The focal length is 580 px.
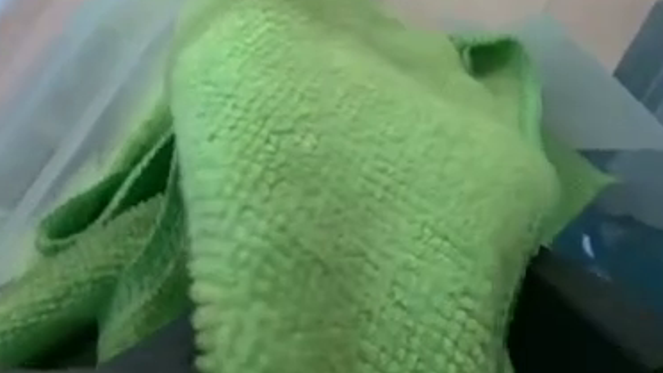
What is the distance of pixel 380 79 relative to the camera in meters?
0.09

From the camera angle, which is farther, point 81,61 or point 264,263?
point 81,61

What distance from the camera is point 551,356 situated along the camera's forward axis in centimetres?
7.8

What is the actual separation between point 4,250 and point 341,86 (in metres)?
0.19

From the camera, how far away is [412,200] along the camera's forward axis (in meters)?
0.08

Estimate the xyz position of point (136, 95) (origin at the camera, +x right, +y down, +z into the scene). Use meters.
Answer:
(-0.075, -0.035, 0.225)

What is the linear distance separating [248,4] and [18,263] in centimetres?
17.9

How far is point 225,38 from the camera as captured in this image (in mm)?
87

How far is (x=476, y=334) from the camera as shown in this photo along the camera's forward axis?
0.08 m

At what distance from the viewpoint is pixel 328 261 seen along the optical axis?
7.5 centimetres

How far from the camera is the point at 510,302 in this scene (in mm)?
86

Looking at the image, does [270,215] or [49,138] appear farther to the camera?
[49,138]

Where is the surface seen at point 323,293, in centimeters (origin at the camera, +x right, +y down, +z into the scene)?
(-0.1, 1.3, 7.4)

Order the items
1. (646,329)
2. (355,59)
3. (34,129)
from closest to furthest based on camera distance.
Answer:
(646,329), (355,59), (34,129)

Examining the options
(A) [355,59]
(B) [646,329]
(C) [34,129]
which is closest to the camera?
(B) [646,329]

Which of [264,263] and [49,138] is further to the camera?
[49,138]

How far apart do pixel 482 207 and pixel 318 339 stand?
3.0 cm

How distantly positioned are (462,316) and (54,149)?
0.627ft

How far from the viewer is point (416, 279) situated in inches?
3.04

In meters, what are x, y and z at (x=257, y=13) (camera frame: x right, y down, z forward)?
(-0.011, -0.027, 0.088)

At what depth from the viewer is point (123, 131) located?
0.740 ft

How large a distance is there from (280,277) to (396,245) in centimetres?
1.7

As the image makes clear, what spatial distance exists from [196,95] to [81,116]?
158 millimetres
